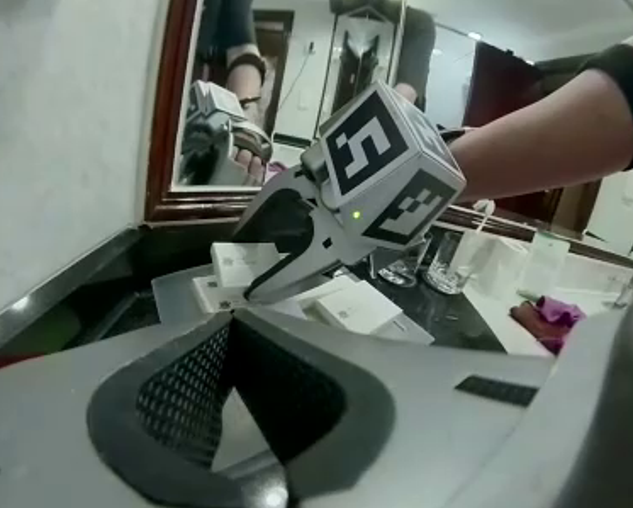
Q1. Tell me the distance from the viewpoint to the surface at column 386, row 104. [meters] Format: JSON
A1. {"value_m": 0.139}

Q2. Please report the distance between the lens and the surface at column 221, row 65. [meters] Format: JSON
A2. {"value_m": 0.192}

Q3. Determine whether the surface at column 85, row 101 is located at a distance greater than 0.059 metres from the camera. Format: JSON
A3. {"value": true}

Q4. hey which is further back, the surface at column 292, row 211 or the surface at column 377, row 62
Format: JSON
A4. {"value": "surface at column 377, row 62"}

